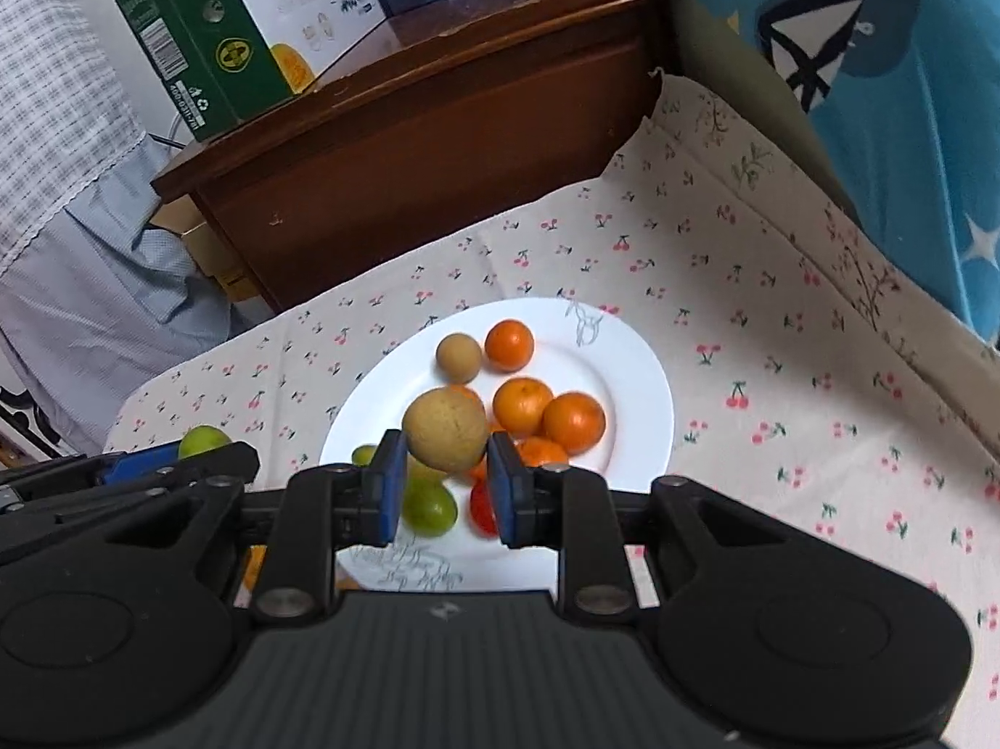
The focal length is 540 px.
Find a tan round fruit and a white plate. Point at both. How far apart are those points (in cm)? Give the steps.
Tan round fruit: pixel (444, 423), depth ≈ 14.6 cm
White plate: pixel (585, 350), depth ≈ 30.4 cm
Difference in the image plane ≈ 8.2 cm
Depth difference = 30.4 − 14.6 = 15.8 cm
Distance = √(difference in the image plane² + depth difference²) = √(8.2² + 15.8²) = 17.8 cm
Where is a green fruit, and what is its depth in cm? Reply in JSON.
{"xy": [428, 505], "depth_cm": 25.3}
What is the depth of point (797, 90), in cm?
20.0
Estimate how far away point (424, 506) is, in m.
0.25
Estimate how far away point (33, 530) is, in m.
0.12
